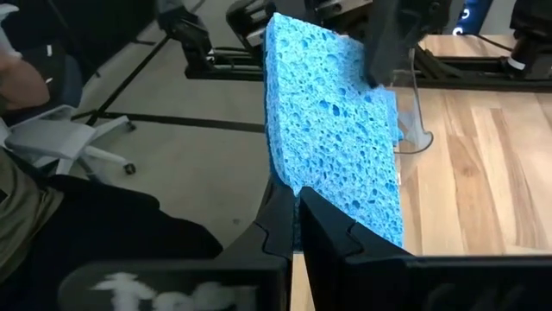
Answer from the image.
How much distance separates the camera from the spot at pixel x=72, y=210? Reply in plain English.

From the viewpoint of this photo, the spot at pixel x=72, y=210 is 0.651 meters away.

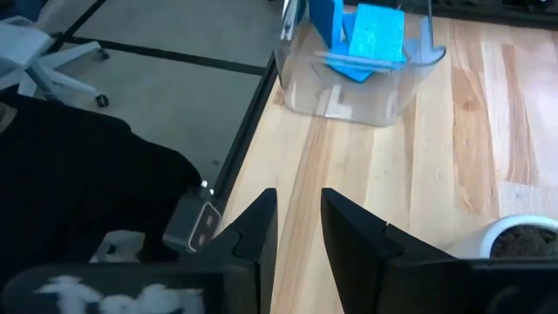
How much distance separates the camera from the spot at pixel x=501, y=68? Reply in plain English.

From the viewpoint of this photo, the spot at pixel x=501, y=68 is 0.389 meters away.

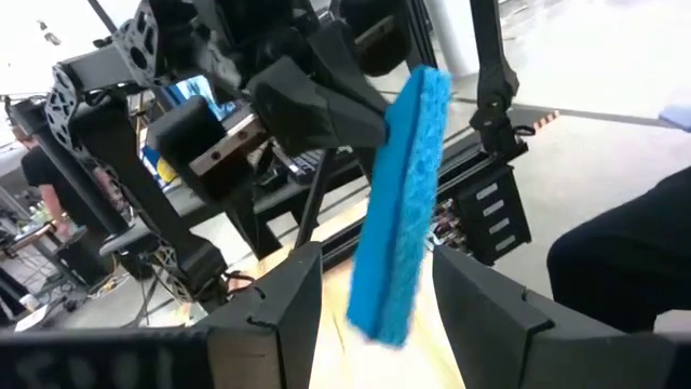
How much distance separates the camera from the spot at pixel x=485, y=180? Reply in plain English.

From the viewpoint of this photo, the spot at pixel x=485, y=180 is 0.611 meters away.

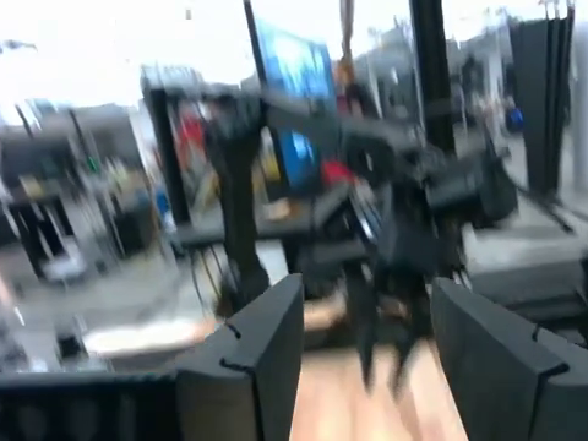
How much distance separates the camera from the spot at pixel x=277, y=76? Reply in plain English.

From the viewpoint of this photo, the spot at pixel x=277, y=76 is 0.843 meters away.

